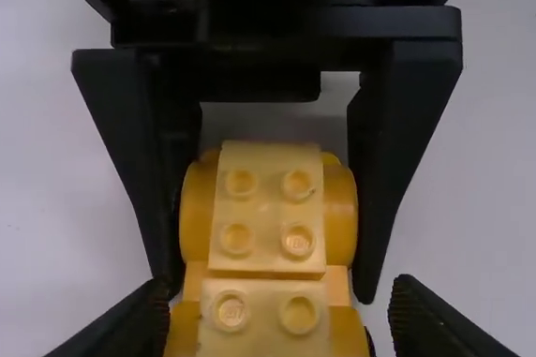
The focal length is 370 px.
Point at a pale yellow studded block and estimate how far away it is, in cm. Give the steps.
Pixel: (263, 329)
Edges: (199, 332), (329, 332)
Size in pixels = 329 - 199 = 130 px
Real size ≈ 3.2 cm
Distance from the camera = focal length * real size / size in pixels = 370 * 3.2 / 130 = 9.1 cm
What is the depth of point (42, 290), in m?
0.128
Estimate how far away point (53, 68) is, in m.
0.176
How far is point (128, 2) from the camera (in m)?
0.092
